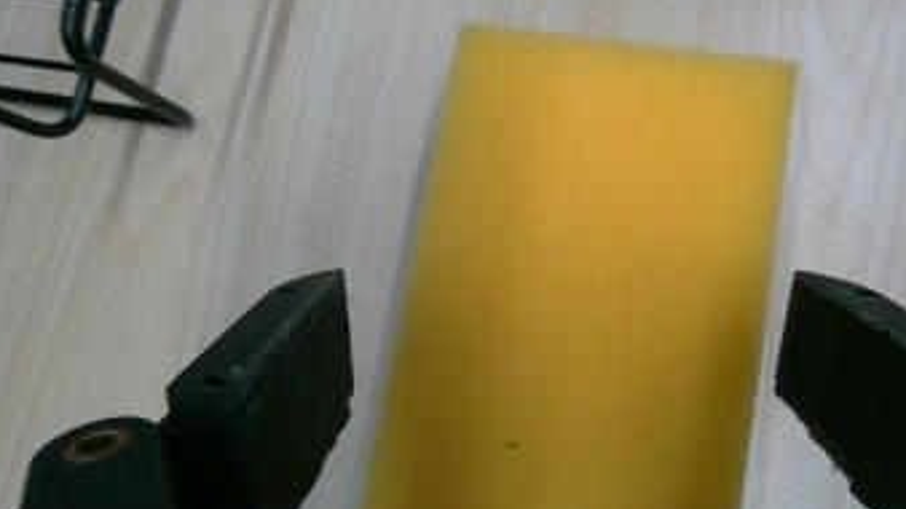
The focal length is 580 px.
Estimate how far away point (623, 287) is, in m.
0.111
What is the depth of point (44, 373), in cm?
15.6
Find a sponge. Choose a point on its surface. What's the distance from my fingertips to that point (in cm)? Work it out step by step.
Where the fingertips would meet: at (564, 306), depth ≈ 11.4 cm
Sponge: at (596, 309), depth ≈ 11.1 cm
Ahead = object depth − fingertip depth = 11.1 − 11.4 = -0.3 cm
Right of the fingertips ≈ 0.6 cm
Down from the fingertips ≈ 0.0 cm
Total distance = √(ahead² + right² + down²) = √((-0.3)² + 0.6² + 0.0²) = 0.7 cm
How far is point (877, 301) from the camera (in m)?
0.083
